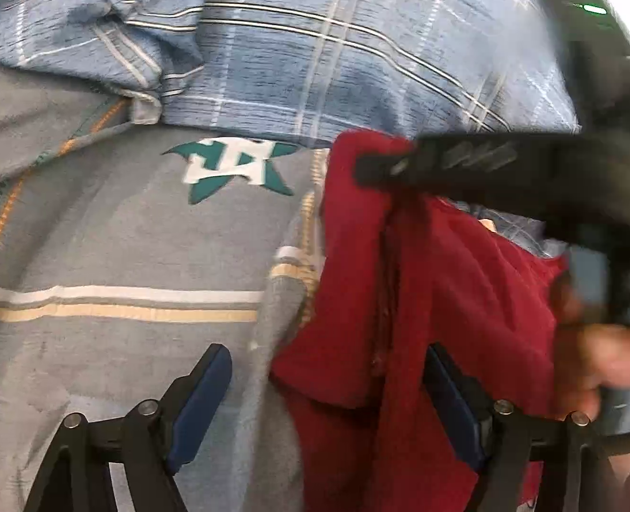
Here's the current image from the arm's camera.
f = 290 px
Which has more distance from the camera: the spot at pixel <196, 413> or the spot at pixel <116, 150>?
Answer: spot at pixel <116, 150>
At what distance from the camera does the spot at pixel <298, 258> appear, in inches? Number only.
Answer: 5.5
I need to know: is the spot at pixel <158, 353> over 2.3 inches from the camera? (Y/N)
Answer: Y
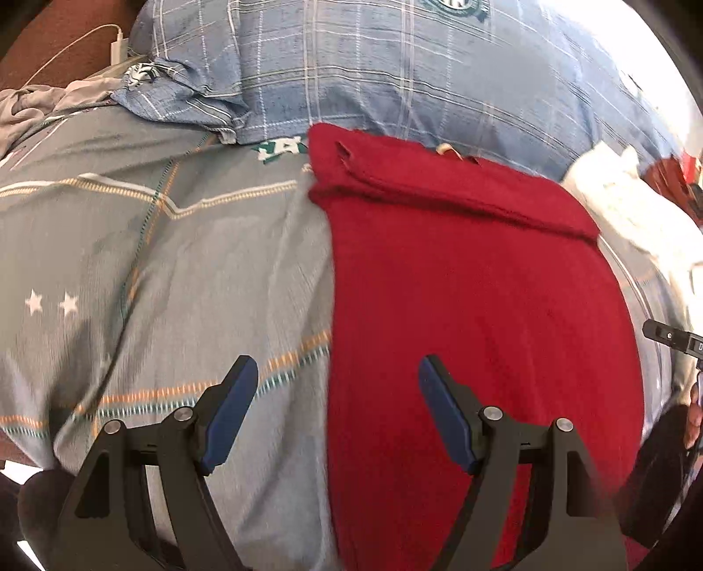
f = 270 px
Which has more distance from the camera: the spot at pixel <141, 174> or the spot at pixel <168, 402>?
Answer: spot at pixel <141, 174>
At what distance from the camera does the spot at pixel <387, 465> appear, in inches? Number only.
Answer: 4.5
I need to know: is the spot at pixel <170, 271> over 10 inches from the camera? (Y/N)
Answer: N
